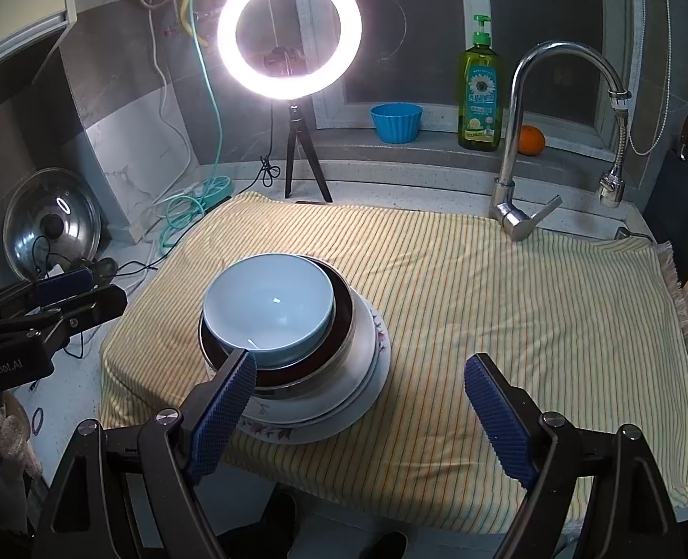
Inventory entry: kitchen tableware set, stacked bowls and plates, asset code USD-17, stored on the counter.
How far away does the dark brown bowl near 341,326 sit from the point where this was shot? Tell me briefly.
Approximately 24.2 centimetres.
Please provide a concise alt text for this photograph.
Stacked bowls and plates rest on a striped cloth in a kitchen, with black gripper jaws in the foreground.
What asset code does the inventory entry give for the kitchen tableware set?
The asset code given is USD-17.
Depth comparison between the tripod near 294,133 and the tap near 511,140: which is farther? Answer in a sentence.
The tripod is farther.
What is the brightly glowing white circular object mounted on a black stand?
It is a ring light.
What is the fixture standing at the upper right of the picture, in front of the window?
It is a kitchen tap with a curved spout.
